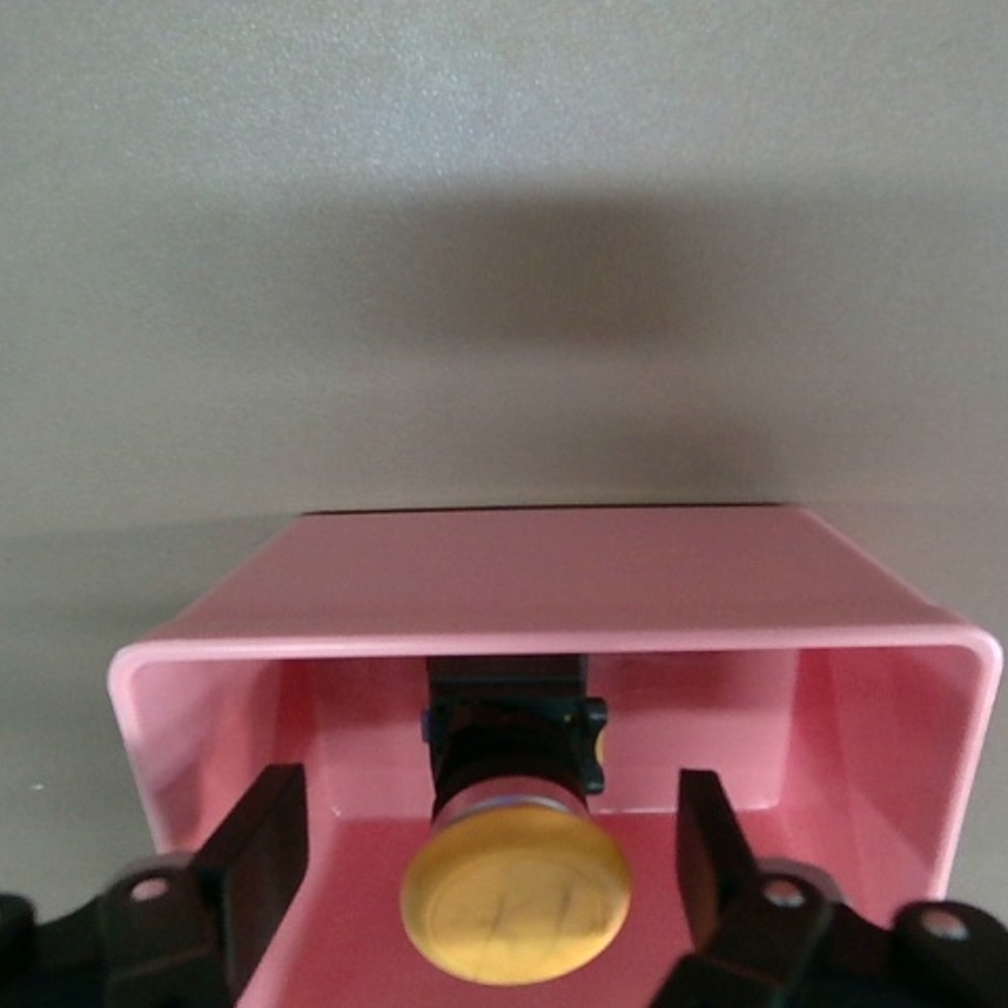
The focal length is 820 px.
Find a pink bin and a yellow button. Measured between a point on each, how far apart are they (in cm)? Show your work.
Pink bin: at (778, 618), depth ~ 13.7 cm
Yellow button: at (515, 893), depth ~ 13.2 cm
Offset across the image ~ 6.3 cm
Depth offset = 13.7 - 13.2 = 0.5 cm
Total distance = sqrt(offset across the image**2 + depth offset**2) = sqrt(6.3**2 + 0.5**2) = 6.3 cm
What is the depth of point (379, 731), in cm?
21.6
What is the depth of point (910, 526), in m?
0.199
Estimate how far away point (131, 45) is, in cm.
15.6
